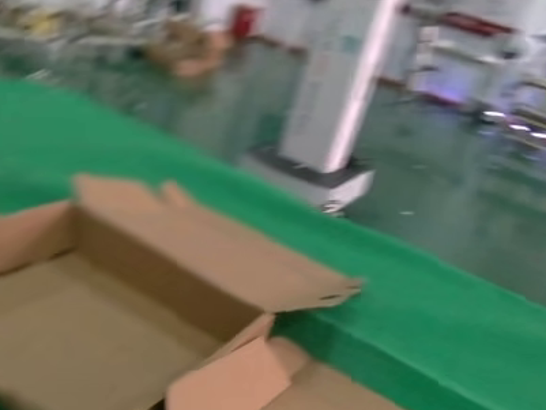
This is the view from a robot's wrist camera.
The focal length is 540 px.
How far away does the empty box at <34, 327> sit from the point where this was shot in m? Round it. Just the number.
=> 0.4
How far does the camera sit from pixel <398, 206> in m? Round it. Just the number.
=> 3.3
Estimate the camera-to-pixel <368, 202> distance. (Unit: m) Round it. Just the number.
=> 3.2
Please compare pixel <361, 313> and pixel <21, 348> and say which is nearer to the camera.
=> pixel <21, 348>
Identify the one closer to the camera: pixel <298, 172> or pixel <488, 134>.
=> pixel <298, 172>
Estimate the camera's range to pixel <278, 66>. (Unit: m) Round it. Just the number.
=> 5.8
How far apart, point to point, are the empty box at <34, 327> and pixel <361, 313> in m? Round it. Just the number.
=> 0.3
